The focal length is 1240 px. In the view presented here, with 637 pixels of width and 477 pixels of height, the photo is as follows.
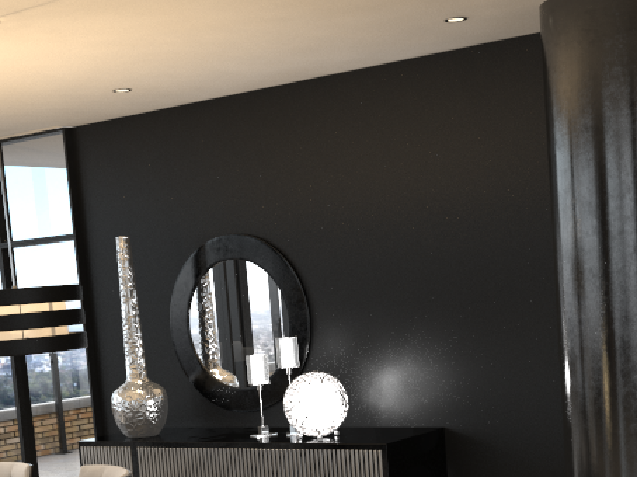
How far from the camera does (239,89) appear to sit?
733 cm

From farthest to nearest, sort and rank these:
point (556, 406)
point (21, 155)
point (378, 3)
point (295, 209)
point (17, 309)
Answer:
point (21, 155), point (295, 209), point (556, 406), point (378, 3), point (17, 309)

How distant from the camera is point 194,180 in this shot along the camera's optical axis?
25.2 ft

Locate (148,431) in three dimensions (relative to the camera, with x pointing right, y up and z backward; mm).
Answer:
(-1028, -1152, -7371)

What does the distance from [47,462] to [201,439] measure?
1.96m

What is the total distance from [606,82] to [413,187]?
156 centimetres

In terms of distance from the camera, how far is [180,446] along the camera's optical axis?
23.0 feet

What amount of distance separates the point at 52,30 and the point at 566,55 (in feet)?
7.18

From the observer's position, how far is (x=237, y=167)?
748 cm

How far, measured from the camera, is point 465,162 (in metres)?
6.61

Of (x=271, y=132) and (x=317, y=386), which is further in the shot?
(x=271, y=132)

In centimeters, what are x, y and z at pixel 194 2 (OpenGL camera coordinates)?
(-49, 92, -511)

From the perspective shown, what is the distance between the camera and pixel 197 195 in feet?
25.1

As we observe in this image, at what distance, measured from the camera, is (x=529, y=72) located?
641cm

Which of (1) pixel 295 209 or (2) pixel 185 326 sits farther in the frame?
(2) pixel 185 326

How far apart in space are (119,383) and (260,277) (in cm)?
139

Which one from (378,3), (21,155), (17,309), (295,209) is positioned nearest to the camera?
(17,309)

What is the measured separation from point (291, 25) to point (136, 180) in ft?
8.23

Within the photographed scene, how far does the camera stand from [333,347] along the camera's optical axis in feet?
23.3

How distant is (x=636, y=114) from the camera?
215 inches

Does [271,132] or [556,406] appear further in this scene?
[271,132]

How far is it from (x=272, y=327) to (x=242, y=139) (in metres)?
1.11

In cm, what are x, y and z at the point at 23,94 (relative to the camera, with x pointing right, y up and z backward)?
(-159, 76, -689)
